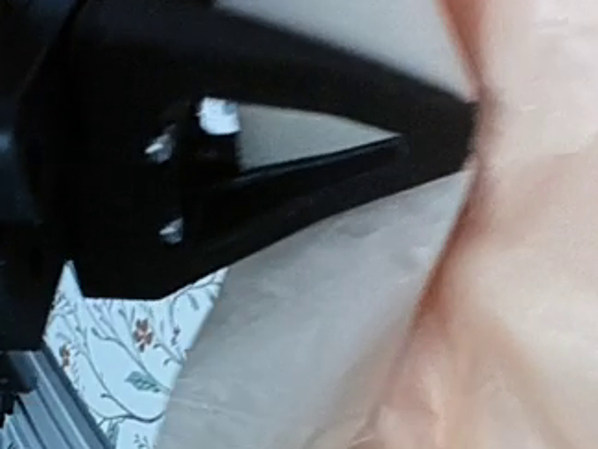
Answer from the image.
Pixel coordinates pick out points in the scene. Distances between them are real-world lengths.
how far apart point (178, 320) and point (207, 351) About 0.133 metres apart.
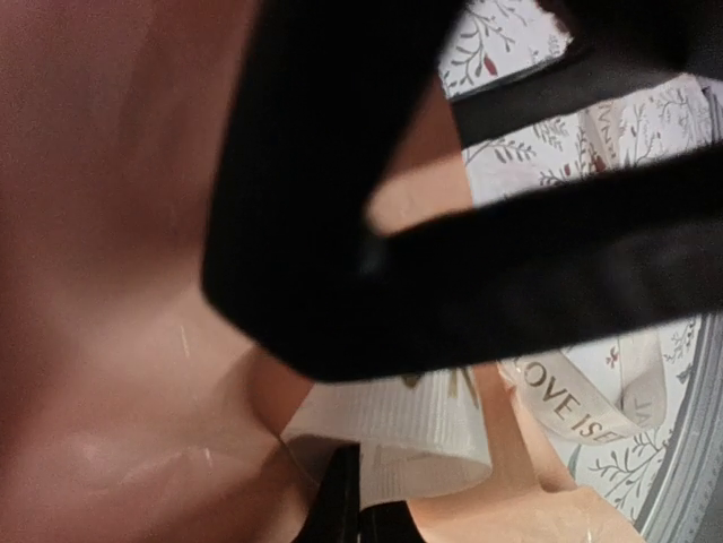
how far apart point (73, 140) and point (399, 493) About 0.126 metres apart.
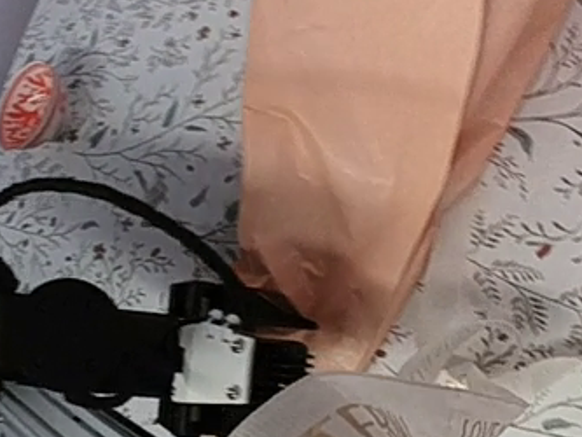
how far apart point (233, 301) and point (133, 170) About 0.276 metres apart.
